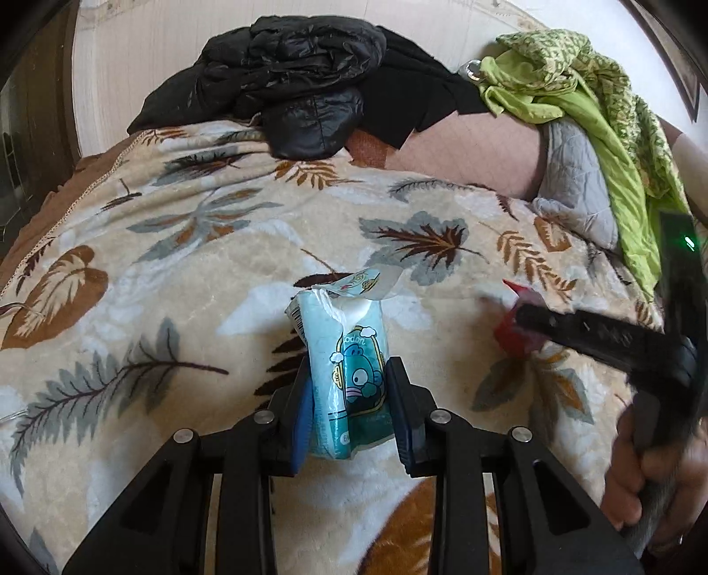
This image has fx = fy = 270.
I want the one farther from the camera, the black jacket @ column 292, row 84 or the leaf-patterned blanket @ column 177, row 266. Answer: black jacket
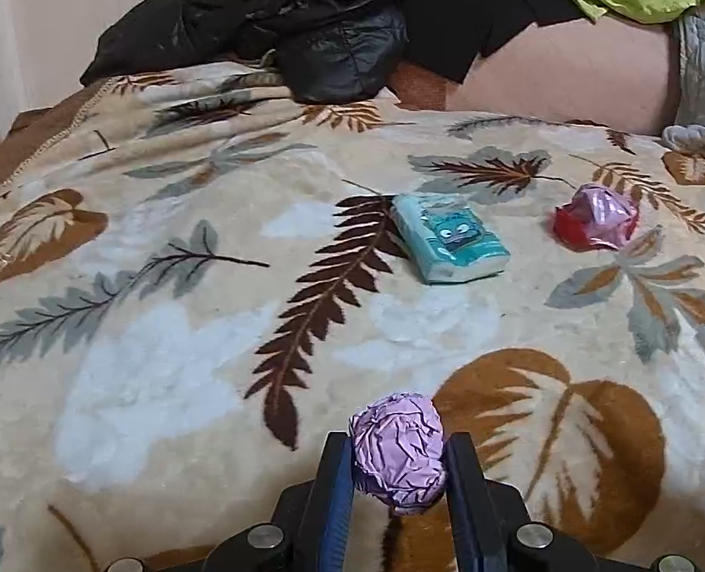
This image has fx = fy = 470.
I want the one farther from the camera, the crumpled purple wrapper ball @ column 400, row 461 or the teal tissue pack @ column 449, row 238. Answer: teal tissue pack
